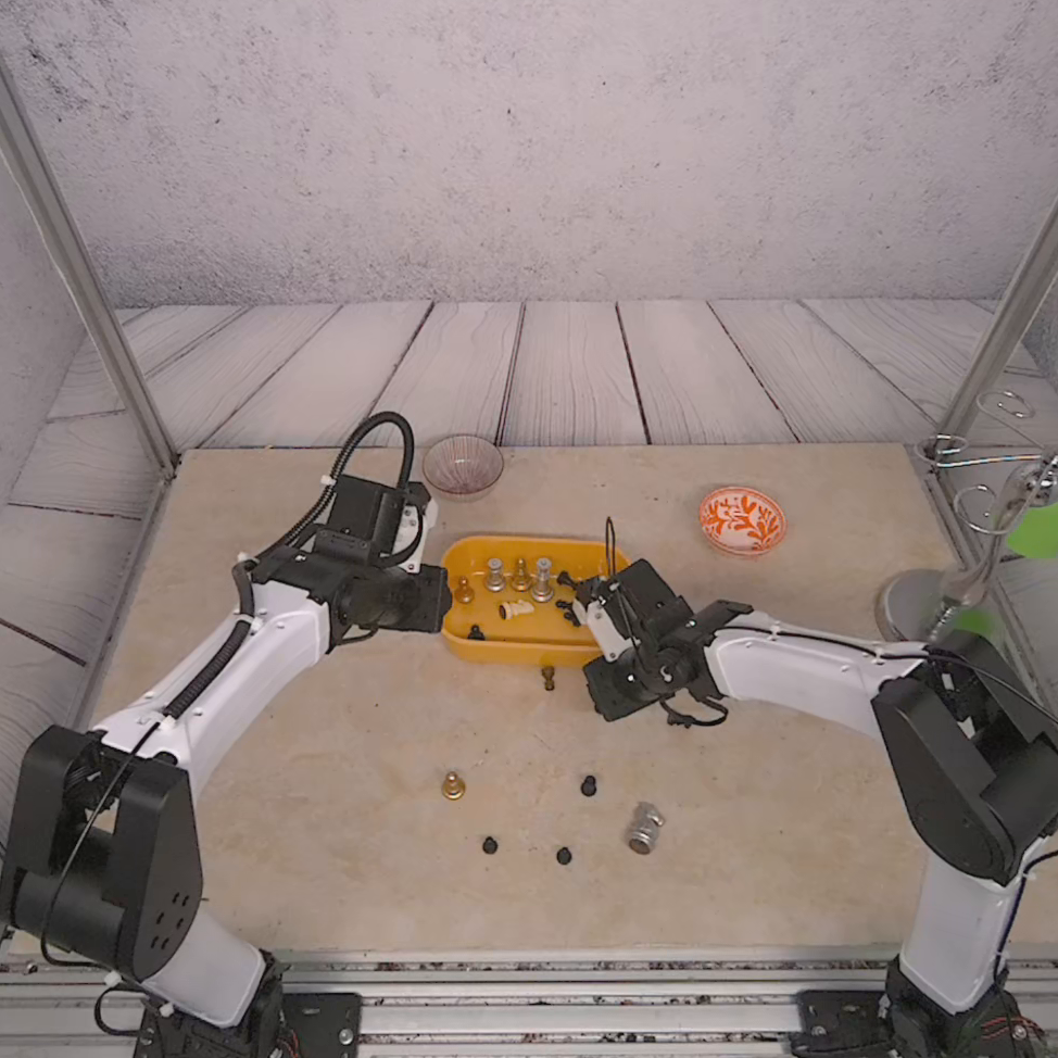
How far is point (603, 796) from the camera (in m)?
0.90
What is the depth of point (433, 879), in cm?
84.8
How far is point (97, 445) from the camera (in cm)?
109.2
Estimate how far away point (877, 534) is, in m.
1.13
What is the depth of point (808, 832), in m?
0.87
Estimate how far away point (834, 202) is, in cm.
98.1
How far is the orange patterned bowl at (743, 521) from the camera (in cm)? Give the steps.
Actual size ~ 11.3 cm
Edge pixels: (700, 521), (786, 521)
Apparent size = 786 - 700 = 86 px
Focal length ~ 820 px
Depth = focal length * actual size / apparent size = 820 * 11.3 / 86 = 107.7 cm
